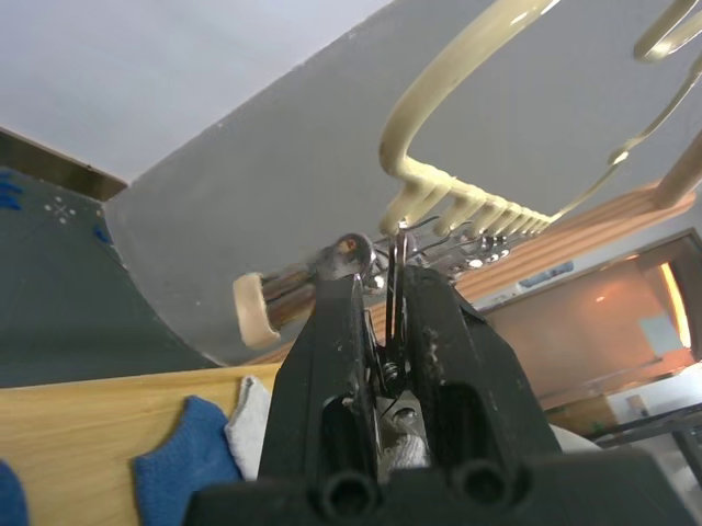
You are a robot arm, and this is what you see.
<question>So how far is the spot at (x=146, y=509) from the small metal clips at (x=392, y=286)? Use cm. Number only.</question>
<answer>24.6</answer>
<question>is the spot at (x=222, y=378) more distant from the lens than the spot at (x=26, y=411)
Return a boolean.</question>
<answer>True</answer>
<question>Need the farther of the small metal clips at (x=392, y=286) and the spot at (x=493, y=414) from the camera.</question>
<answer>small metal clips at (x=392, y=286)</answer>
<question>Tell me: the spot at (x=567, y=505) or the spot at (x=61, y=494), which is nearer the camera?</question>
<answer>spot at (x=567, y=505)</answer>
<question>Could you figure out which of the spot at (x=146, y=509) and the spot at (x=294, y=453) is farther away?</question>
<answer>spot at (x=146, y=509)</answer>
